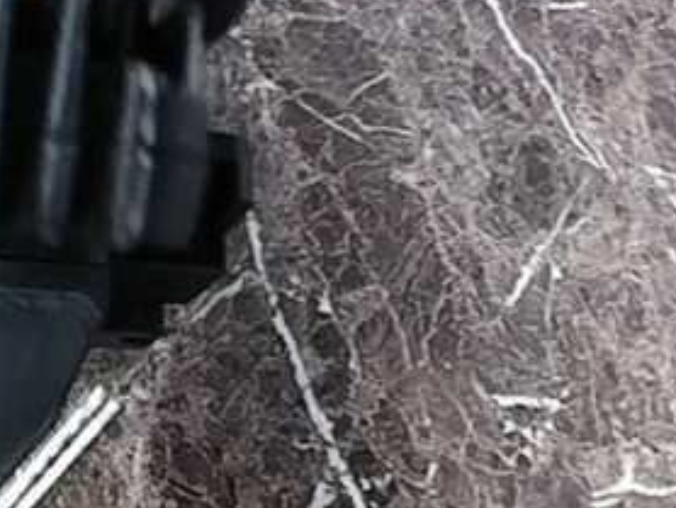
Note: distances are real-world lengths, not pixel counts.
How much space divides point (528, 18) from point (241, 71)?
22.7 cm

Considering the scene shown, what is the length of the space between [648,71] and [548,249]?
0.674 ft

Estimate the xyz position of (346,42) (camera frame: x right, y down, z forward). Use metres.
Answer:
(0.007, -0.128, 0.496)

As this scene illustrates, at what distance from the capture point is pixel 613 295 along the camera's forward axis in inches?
18.17

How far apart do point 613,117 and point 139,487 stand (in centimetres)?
38.6

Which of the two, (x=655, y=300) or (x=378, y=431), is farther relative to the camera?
(x=655, y=300)

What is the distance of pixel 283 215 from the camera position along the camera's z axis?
16.54 inches

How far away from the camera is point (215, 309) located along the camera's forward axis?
0.383 meters

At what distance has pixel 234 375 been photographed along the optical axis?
0.370 m

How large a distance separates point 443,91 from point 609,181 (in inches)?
4.68

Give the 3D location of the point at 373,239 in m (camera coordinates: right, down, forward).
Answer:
(0.018, -0.007, 0.430)

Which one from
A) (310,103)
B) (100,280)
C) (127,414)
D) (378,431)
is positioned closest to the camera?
(100,280)

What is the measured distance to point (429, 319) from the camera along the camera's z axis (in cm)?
41.6

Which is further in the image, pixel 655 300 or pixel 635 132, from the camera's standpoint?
pixel 635 132

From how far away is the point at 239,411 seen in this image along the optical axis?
362 millimetres

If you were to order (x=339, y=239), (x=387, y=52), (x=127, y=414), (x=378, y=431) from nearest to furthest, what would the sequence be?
(x=127, y=414), (x=378, y=431), (x=339, y=239), (x=387, y=52)

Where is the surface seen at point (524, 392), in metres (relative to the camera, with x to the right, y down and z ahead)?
(0.094, 0.070, 0.412)

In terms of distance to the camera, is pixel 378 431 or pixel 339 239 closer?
pixel 378 431

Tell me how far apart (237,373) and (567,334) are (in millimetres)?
181

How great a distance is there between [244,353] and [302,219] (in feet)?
0.267

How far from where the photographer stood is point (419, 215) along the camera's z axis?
44.7 cm

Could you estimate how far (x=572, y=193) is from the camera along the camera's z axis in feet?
1.611

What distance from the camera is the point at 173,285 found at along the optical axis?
0.545 feet
